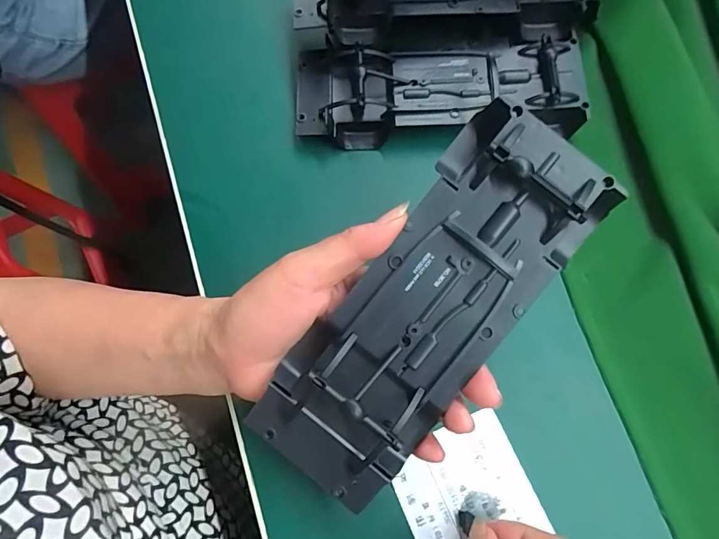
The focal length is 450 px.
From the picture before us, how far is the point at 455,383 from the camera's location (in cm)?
20.6

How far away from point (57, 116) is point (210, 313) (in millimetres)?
836

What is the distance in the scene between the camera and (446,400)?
206 millimetres

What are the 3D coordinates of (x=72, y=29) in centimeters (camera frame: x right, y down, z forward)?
(-38.6, -32.2, 59.9)

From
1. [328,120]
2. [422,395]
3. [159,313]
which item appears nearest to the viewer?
[422,395]

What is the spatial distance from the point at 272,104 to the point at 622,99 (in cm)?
41.1

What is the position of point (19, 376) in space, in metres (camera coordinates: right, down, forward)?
(-0.200, 0.063, 0.261)

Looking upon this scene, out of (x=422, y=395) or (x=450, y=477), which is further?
(x=450, y=477)

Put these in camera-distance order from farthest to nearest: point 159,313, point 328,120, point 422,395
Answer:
1. point 328,120
2. point 159,313
3. point 422,395

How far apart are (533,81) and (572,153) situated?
130mm

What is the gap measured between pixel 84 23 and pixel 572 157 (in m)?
0.679

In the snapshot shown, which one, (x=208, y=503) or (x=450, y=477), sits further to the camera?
(x=208, y=503)

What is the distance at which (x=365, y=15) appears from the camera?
11.93 inches

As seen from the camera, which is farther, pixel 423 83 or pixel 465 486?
pixel 423 83

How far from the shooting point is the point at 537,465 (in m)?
0.252

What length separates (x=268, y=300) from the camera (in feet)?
0.668

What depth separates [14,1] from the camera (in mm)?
577

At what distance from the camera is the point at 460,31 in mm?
308

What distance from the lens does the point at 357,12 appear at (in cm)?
30.1

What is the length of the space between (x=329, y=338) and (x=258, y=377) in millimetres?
44

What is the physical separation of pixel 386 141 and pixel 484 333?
0.162 m

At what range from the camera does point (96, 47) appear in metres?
0.692

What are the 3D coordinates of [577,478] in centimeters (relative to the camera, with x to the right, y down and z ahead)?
(11.9, 11.4, 24.4)
